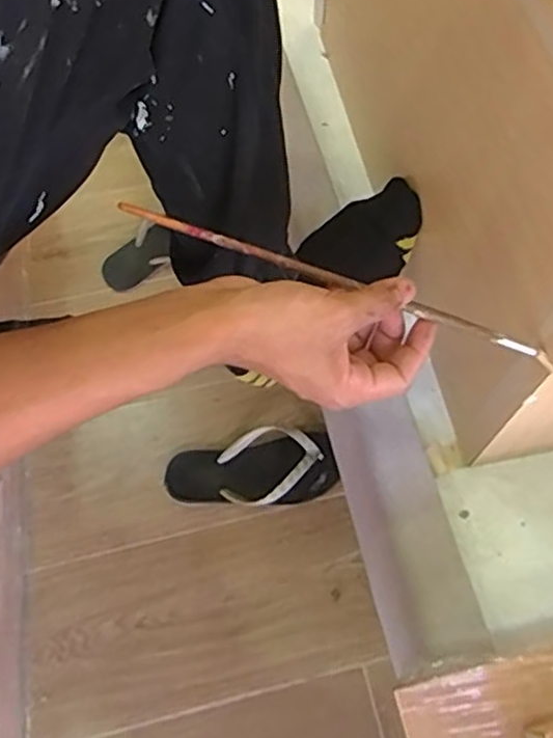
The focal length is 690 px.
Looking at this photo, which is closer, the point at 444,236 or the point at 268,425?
the point at 444,236

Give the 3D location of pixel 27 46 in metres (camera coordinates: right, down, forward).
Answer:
(-0.134, -0.173, 0.342)

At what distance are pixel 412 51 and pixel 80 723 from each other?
32.89 inches

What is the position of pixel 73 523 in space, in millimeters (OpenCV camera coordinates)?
(-276, 200, 982)

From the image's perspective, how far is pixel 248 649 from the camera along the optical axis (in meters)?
0.93

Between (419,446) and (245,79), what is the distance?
13.85 inches

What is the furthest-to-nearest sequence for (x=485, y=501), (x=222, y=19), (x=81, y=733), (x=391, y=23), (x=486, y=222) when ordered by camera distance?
(x=81, y=733), (x=485, y=501), (x=391, y=23), (x=486, y=222), (x=222, y=19)

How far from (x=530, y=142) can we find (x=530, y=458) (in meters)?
0.35

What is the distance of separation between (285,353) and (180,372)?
0.194 ft

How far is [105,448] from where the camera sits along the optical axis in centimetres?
102.1

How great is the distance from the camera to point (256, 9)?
42.4cm

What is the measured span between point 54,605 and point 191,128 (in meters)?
0.71

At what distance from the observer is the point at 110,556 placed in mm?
970

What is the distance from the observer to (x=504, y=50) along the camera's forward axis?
0.39 meters

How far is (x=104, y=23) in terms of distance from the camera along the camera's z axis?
0.38 m

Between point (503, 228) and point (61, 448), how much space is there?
744 millimetres

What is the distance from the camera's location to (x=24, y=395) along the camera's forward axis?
0.34 m

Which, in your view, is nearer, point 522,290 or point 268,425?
point 522,290

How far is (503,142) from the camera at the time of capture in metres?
0.42

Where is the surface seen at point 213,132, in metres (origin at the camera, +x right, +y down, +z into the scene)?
(-0.045, -0.168, 0.465)

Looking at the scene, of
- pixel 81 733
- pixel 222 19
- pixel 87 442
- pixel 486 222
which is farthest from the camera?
pixel 87 442

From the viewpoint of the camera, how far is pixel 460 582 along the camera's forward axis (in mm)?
589

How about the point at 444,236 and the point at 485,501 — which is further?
the point at 485,501
